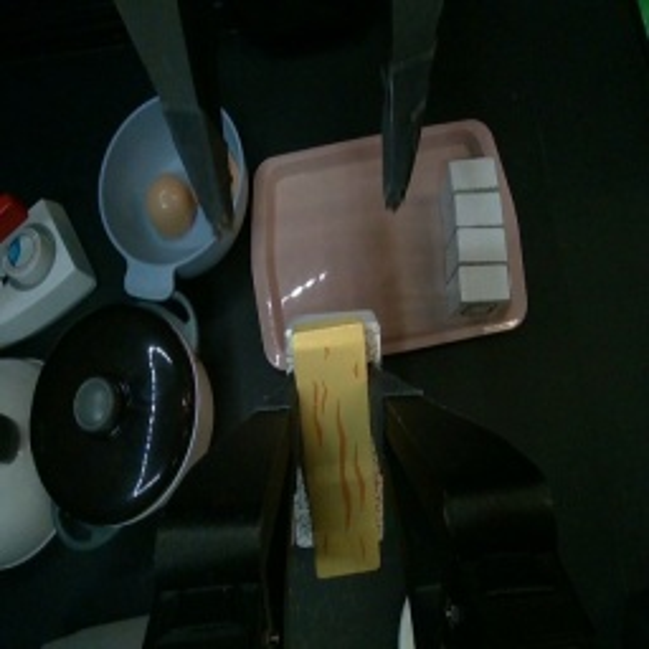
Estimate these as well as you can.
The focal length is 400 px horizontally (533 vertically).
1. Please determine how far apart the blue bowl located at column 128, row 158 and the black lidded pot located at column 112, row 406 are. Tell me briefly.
roughly 20.7 centimetres
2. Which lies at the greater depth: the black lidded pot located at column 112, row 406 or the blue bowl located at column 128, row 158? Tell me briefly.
I think the blue bowl.
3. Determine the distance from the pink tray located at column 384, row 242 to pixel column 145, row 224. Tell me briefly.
Around 24.5 centimetres, point to point.
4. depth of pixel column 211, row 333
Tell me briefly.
39.8 centimetres from the camera.
